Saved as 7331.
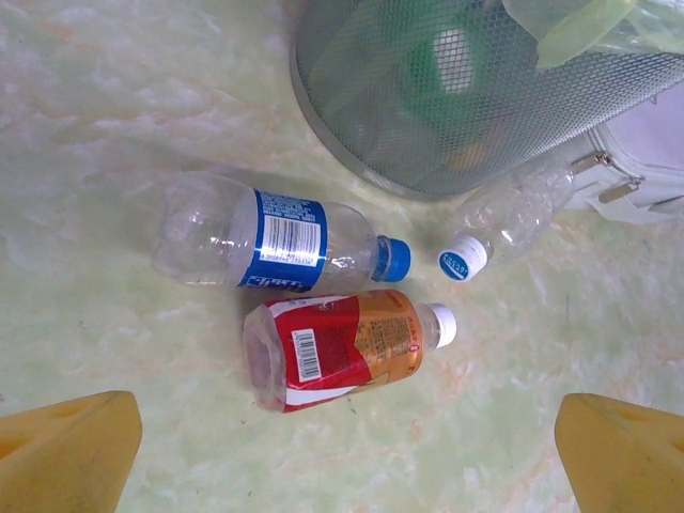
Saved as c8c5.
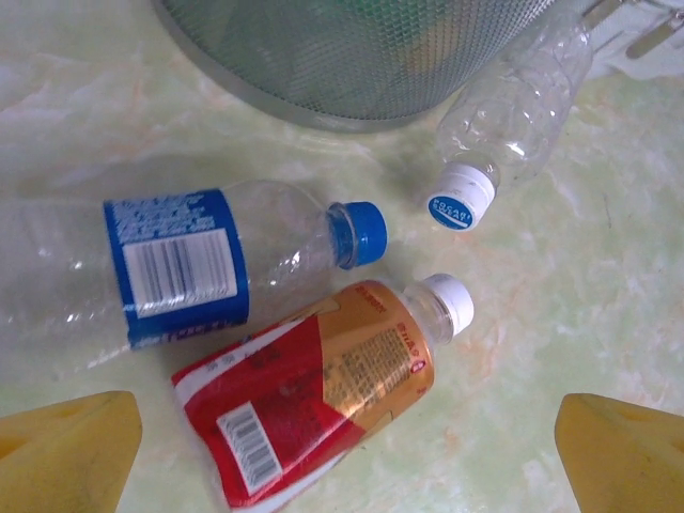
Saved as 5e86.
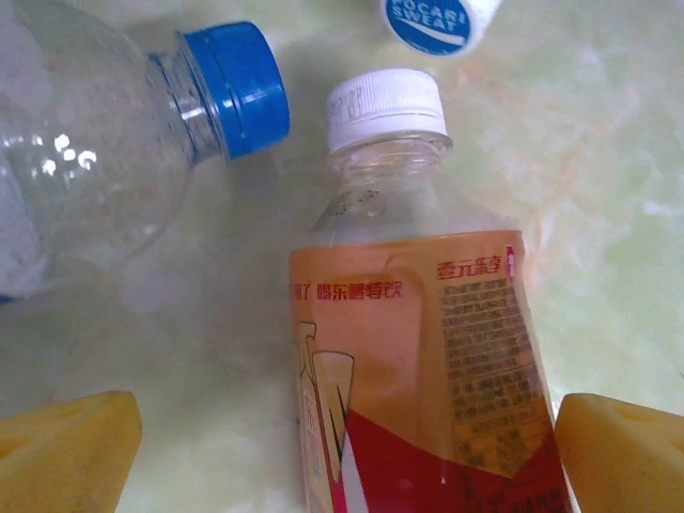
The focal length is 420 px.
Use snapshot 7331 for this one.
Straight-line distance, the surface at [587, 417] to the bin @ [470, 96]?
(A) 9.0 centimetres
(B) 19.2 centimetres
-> B
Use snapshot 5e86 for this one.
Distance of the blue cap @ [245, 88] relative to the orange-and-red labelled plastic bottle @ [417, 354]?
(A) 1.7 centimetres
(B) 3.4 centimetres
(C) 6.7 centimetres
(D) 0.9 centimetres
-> C
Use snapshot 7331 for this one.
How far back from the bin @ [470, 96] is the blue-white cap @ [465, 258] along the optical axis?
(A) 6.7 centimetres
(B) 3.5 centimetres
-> A
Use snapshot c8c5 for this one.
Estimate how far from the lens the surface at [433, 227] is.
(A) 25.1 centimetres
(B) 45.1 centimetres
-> A
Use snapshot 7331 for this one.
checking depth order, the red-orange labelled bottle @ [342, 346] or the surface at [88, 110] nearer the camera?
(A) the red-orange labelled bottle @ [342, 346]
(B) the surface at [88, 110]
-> A
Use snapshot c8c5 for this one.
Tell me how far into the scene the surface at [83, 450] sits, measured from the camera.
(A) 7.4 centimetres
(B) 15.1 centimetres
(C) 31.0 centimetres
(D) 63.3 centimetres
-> A
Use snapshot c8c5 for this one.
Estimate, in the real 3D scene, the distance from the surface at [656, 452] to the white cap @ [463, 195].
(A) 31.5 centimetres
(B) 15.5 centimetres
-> B
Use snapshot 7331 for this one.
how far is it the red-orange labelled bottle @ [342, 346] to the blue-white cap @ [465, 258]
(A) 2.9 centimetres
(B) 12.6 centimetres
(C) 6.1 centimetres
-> B
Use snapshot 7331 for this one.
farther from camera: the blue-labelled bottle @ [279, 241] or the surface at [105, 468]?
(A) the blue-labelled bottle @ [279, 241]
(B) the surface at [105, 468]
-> A
